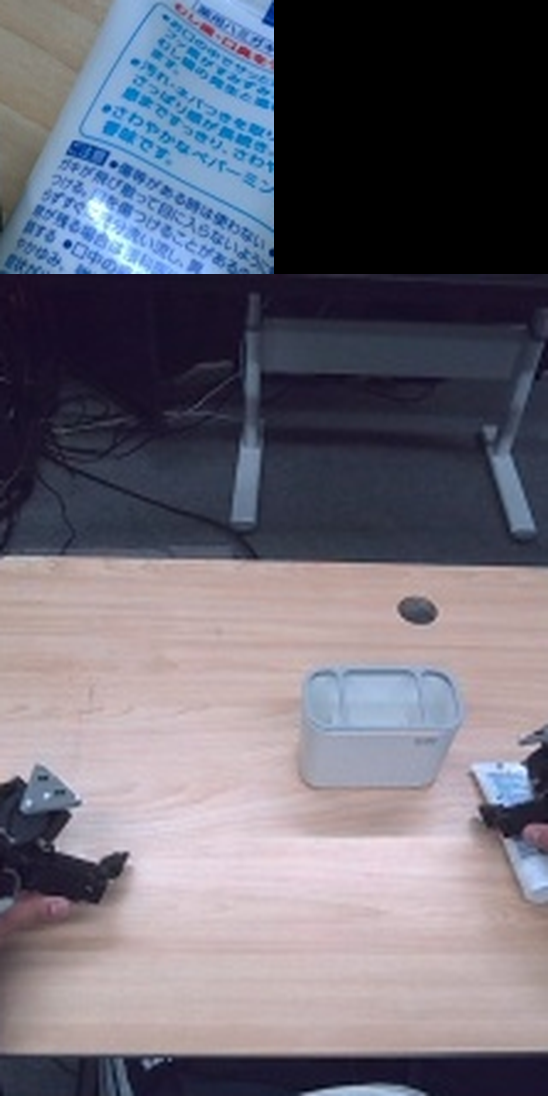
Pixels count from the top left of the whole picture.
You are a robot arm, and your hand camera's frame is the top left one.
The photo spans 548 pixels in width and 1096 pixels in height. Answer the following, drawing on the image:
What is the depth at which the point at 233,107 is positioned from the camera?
95mm

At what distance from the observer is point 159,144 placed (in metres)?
0.089

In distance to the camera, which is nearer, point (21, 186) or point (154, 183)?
point (154, 183)

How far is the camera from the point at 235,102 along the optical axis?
0.095m

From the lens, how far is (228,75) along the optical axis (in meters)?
0.098

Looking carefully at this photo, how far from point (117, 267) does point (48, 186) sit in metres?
0.017

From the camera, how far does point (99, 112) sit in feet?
0.300

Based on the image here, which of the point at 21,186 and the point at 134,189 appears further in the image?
the point at 21,186

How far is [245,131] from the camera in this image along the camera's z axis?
0.306ft

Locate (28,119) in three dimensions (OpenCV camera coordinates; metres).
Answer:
(-0.022, -0.004, 0.110)

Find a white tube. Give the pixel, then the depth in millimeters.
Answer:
(198, 201), 86 millimeters

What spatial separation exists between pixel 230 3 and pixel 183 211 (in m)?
0.036

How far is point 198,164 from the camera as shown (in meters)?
0.089

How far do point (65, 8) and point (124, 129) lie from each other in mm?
39

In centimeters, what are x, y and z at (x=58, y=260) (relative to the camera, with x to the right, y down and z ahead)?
(-1.2, 1.9, 8.3)

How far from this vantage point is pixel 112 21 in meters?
0.101

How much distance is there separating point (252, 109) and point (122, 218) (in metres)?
0.031
